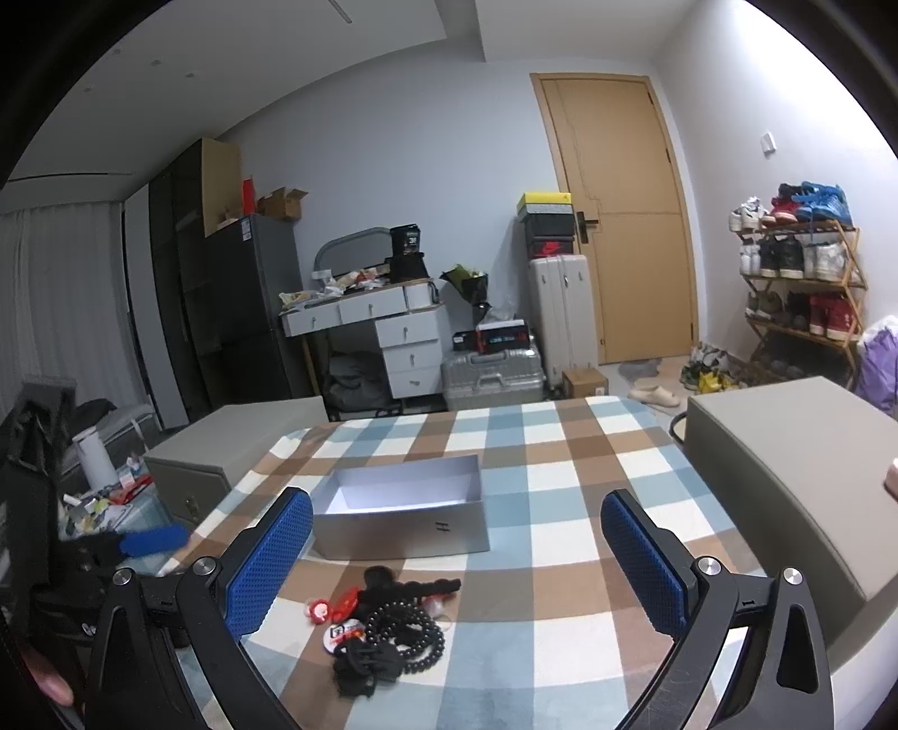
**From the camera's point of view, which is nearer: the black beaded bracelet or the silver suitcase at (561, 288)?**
The black beaded bracelet.

